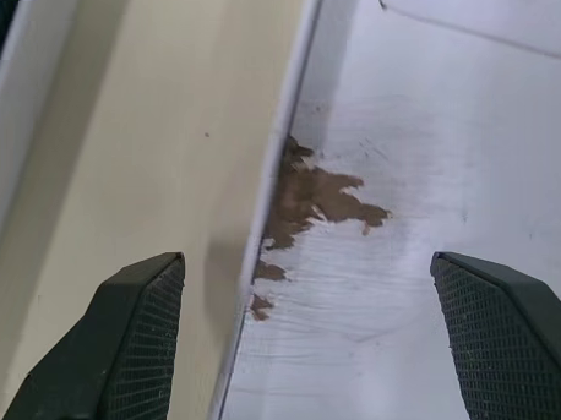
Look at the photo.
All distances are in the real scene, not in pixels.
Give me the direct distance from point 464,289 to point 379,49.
About 86 millimetres
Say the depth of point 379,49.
About 148 millimetres
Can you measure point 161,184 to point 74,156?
About 25 millimetres
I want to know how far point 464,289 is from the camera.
About 89 millimetres
